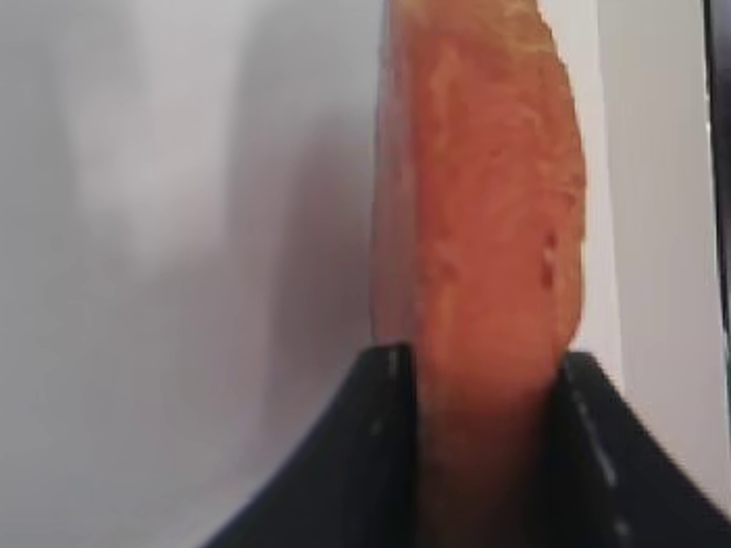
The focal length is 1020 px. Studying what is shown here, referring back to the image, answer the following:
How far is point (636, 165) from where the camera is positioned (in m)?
0.223

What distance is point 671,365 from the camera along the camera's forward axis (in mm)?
229

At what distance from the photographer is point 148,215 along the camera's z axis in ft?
0.572

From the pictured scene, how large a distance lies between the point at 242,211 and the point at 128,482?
0.048 m

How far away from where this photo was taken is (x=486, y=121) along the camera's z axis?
10.3 centimetres

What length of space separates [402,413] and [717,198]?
0.136 metres

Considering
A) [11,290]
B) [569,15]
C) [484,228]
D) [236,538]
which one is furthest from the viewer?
[569,15]

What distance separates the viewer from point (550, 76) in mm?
106

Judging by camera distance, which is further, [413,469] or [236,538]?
[413,469]

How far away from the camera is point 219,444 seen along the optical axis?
187mm

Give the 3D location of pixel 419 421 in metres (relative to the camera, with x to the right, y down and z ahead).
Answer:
(0.006, 0.015, 0.108)

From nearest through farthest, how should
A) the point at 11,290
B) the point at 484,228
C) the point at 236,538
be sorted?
the point at 236,538 → the point at 484,228 → the point at 11,290

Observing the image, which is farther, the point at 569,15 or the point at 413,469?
the point at 569,15

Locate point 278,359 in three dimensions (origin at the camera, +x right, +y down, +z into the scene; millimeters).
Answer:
(-16, 15, 190)

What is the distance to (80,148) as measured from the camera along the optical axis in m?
0.167

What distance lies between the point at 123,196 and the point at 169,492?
5.1 cm

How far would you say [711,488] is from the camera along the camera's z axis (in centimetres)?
23.1

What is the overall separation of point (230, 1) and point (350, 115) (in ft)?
0.101

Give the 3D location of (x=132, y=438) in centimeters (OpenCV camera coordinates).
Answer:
(-3.8, 2.7, 17.9)

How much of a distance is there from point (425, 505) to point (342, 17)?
0.106 m

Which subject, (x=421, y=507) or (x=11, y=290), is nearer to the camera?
(x=421, y=507)

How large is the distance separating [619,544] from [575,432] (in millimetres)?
19

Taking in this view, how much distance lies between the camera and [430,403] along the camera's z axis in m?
0.107
